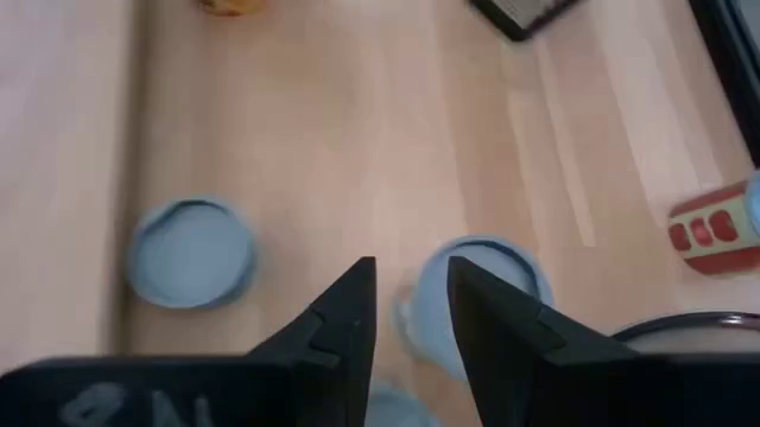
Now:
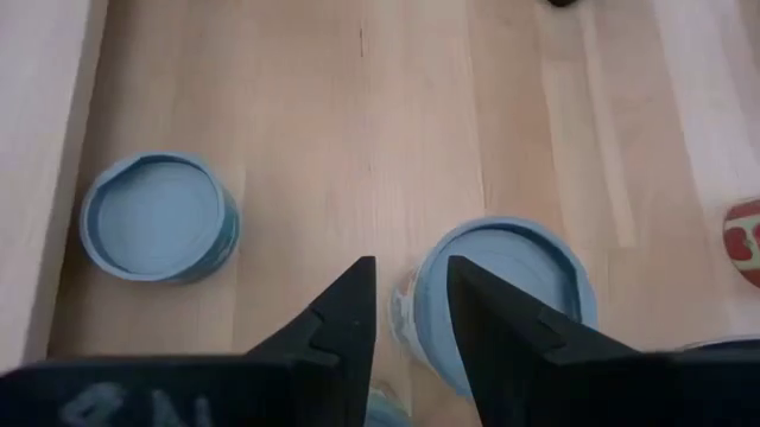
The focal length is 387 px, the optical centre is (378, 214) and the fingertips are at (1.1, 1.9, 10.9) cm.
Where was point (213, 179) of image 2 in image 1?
[235, 218]
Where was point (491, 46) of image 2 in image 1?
[462, 82]
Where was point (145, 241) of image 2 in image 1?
[184, 274]
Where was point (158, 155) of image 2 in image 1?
[188, 200]
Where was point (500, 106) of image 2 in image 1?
[474, 136]
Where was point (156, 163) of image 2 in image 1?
[187, 206]
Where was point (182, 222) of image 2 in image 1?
[213, 256]
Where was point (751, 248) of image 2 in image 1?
[689, 240]
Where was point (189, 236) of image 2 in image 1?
[220, 268]
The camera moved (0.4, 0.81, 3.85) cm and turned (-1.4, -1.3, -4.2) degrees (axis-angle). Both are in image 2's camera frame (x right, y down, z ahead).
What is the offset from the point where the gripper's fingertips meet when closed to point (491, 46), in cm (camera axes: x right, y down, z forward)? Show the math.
Same point in image 1: (462, 82)
Lens distortion: small
Corrected for the turn = (462, 82) rotated by (1.4, 1.3, 4.2) degrees = (482, 78)
Parallax in y = 78 - 46 = 32 px
Pixels from centre = 78 - 214 = -136 px
Depth = (focal length * move down - pixels from centre * move ahead) / parallax = (387 * 0.81 - (-136) * 3.85) / 32 = (313.47 - (-523.6)) / 32 = 837.07 / 32 = 26.2 cm
Right of the camera = (x - centre x) * depth / focal length = (491 - 378) * 26.2 / 387 = 7.7 cm
Down from the camera = (y - centre y) * depth / focal length = (46 - 214) * 26.2 / 387 = -11.4 cm
From the fingertips = (right, down, depth) - fingertips = (7.7, -11.4, 26.2) - (1.1, 1.9, 10.9) = (6.6, -13.3, 15.3) cm
Would closing now pinch that exact spot? no
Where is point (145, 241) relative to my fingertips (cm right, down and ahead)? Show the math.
Same point in image 1: (184, 274)
Lens distortion: small
Corrected for the turn = (184, 274) rotated by (1.4, 1.3, 4.2) degrees = (192, 250)
Parallax in x = 192 - 145 = 47 px
Pixels from centre = 192 - 378 = -186 px
Depth = (focal length * move right - pixels from centre * move ahead) / parallax = (387 * 0.4 - (-186) * 3.85) / 47 = (154.8 - (-716.1)) / 47 = 870.9 / 47 = 18.5 cm
Right of the camera: about -11.3 cm
Down from the camera: about 1.3 cm
From the fingertips = (right, down, depth) - fingertips = (-11.3, 1.3, 18.5) - (1.1, 1.9, 10.9) = (-12.4, -0.6, 7.6) cm
Would closing now pinch that exact spot? no
